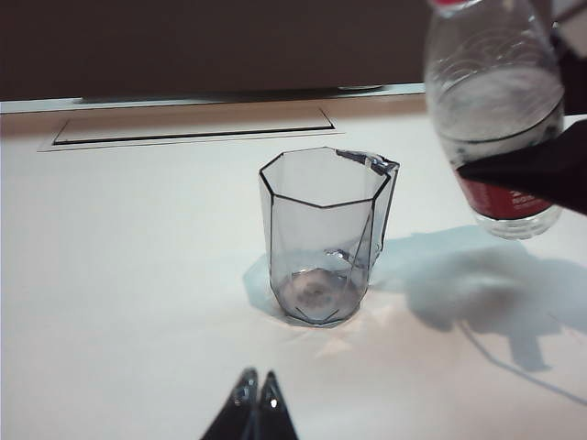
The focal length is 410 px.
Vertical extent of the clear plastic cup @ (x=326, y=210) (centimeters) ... 10.5
